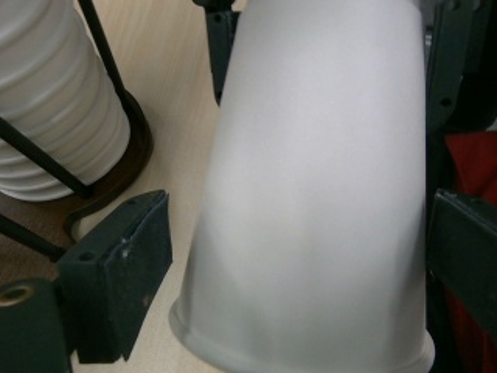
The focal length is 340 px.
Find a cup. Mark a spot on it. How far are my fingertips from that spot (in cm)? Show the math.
Where the fingertips would meet: at (294, 209), depth ≈ 11.4 cm
Cup: at (317, 195), depth ≈ 7.3 cm
Ahead = object depth - fingertip depth = 7.3 - 11.4 = -4.1 cm
Right of the fingertips ≈ 0.2 cm
Down from the fingertips ≈ -0.6 cm
Distance = √(ahead² + right² + down²) = √((-4.1)² + 0.2² + (-0.6)²) = 4.1 cm
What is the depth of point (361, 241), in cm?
7.3
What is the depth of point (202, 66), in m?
0.263
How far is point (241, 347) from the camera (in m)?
0.072
